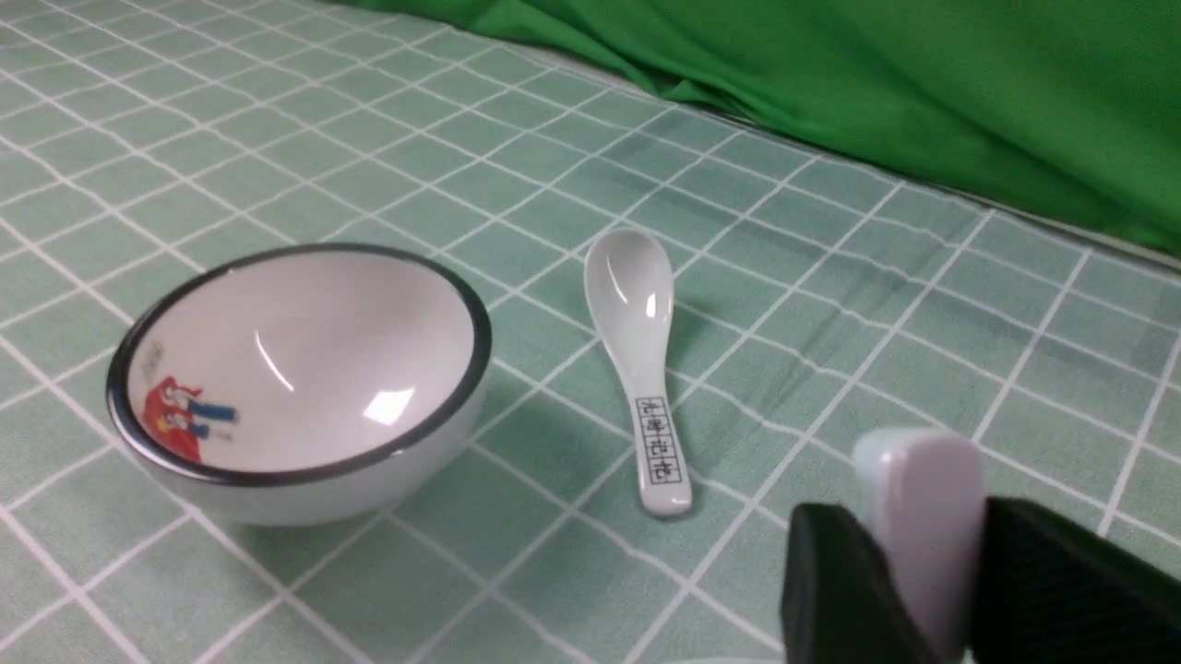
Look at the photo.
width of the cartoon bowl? Around 10.9 cm, I'd say.
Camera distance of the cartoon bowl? Close to 29.7 cm.
